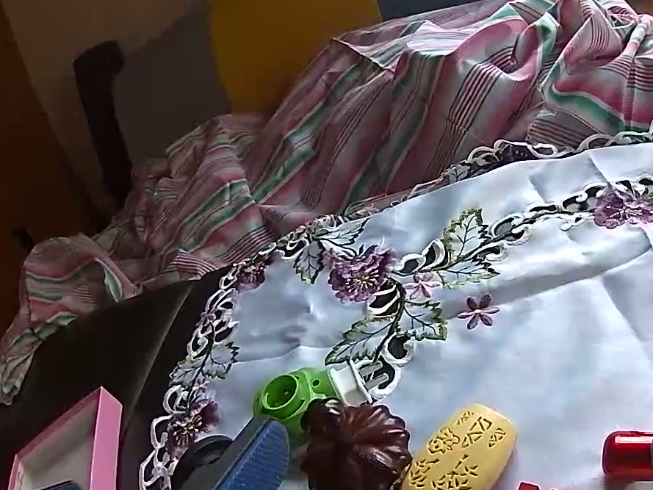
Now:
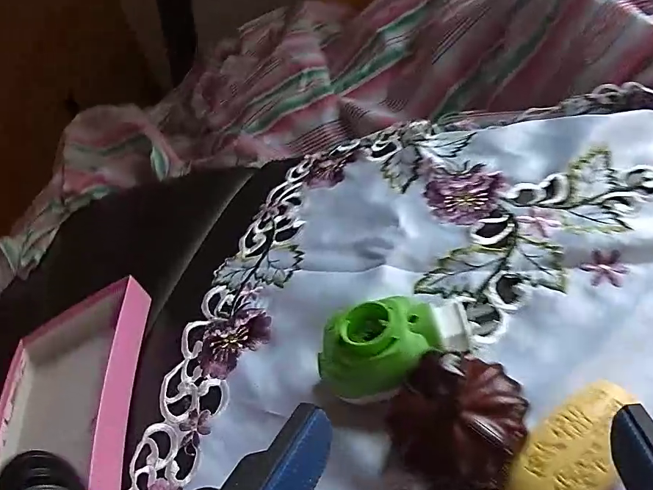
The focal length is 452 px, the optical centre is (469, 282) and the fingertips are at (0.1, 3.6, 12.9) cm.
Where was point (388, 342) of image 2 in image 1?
[298, 404]
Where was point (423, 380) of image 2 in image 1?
[311, 422]
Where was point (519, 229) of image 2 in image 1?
[406, 295]
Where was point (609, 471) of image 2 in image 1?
[483, 476]
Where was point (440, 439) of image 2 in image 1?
[340, 471]
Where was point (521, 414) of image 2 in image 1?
[404, 442]
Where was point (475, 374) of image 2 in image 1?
[365, 416]
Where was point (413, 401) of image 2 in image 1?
[317, 445]
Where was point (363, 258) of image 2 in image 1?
[285, 344]
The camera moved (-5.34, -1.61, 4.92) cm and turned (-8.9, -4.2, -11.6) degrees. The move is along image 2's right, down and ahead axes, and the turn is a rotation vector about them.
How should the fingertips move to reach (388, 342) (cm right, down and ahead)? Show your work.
Match in image 1: (298, 404)
Lens distortion: too large to triangulate
Depth by eye ≈ 21.5 cm
Right of the camera = (x - centre x) · depth / focal length = (388 - 469) · 21.5 / 452 = -3.9 cm
Down from the camera = (y - centre y) · depth / focal length = (342 - 282) · 21.5 / 452 = 2.9 cm
Offset = (right, down, depth) - fingertips = (-3.9, 2.9, 21.5) - (0.1, 3.6, 12.9) = (-4.0, -0.7, 8.6) cm
Is that point where the fingertips would close? no
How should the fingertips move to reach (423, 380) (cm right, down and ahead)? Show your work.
Match in image 1: (311, 422)
Lens distortion: too large to triangulate
Depth by eye ≈ 18.2 cm
Right of the camera = (x - centre x) · depth / focal length = (423 - 469) · 18.2 / 452 = -1.9 cm
Down from the camera = (y - centre y) · depth / focal length = (380 - 282) · 18.2 / 452 = 3.9 cm
Offset = (right, down, depth) - fingertips = (-1.9, 3.9, 18.2) - (0.1, 3.6, 12.9) = (-2.0, 0.3, 5.3) cm
Is that point where the fingertips would close? no
